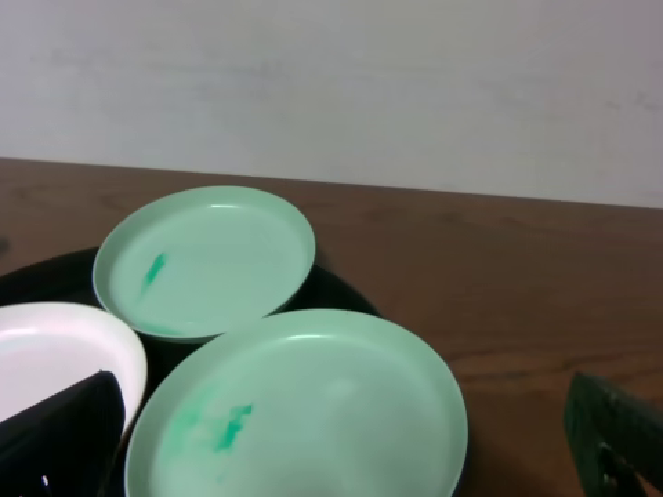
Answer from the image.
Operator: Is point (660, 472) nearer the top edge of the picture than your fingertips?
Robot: No
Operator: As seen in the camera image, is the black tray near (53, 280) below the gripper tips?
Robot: No
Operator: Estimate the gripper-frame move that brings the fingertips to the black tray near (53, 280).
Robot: Left by 24.3 centimeters, then down by 11.3 centimeters, then forward by 26.0 centimeters
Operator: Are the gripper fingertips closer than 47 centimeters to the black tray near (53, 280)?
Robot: Yes
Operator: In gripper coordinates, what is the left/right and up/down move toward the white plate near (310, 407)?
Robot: Left by 1.7 centimeters, then down by 13.7 centimeters
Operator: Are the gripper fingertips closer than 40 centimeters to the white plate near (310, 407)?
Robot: Yes
